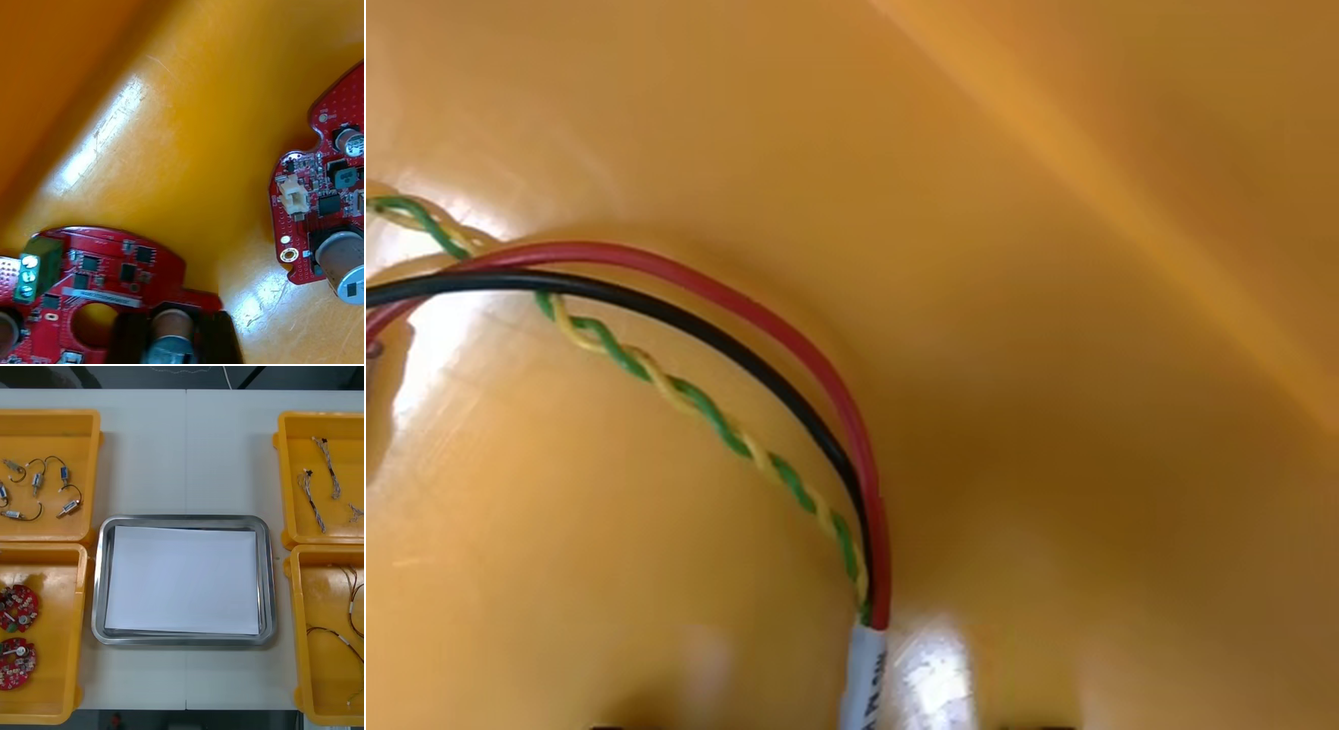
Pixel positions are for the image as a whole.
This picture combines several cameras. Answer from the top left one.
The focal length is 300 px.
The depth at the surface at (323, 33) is 8.4 cm.
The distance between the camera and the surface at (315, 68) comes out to 8.7 cm.
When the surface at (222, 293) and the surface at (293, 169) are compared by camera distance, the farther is the surface at (222, 293).
